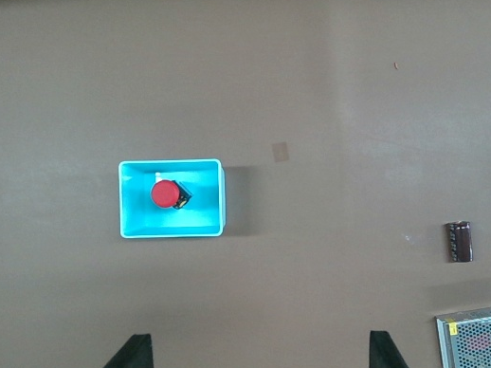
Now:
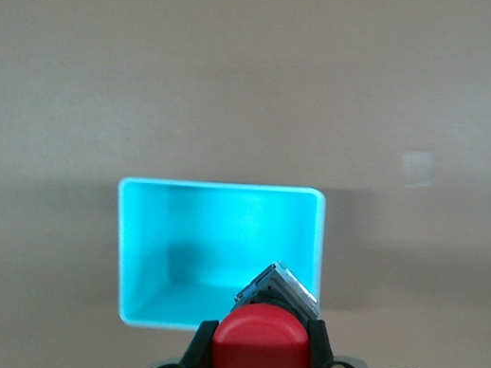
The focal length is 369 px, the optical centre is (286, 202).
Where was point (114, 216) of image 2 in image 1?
[113, 192]
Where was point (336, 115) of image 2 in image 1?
[233, 127]
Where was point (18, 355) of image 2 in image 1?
[56, 282]
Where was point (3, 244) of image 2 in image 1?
[47, 214]
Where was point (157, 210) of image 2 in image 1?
[138, 183]
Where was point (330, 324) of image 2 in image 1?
[241, 244]
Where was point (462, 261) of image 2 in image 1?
[309, 201]
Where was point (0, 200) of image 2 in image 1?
[46, 189]
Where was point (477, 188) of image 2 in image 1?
[312, 160]
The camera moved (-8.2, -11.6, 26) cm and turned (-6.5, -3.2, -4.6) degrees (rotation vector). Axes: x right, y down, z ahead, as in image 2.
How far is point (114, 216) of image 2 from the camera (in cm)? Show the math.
Same point in image 1: (113, 192)
Lens distortion: small
Corrected for the turn = (113, 192) rotated by (6.5, 3.2, 4.6) degrees = (139, 138)
Shift in y = 138 - 216 = -78 px
Pixels from centre = 138 - 202 = -64 px
Depth = (focal length · move down - pixels from centre · move ahead) / shift = (369 · (-11.6) - (-64) · 26) / (-78) = (-4280.4 - (-1664)) / (-78) = -2616.4 / (-78) = 33.5 cm
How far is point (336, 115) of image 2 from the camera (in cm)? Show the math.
Same point in image 1: (233, 127)
Lens distortion: small
Corrected for the turn = (233, 127) rotated by (6.5, 3.2, 4.6) degrees = (261, 79)
Shift in x = 261 - 336 = -75 px
Pixels from centre = 261 - 286 = -25 px
Depth = (focal length · move right - pixels from centre · move ahead) / shift = (369 · (-8.2) - (-25) · 26) / (-75) = (-3025.8 - (-650)) / (-75) = -2375.8 / (-75) = 31.7 cm
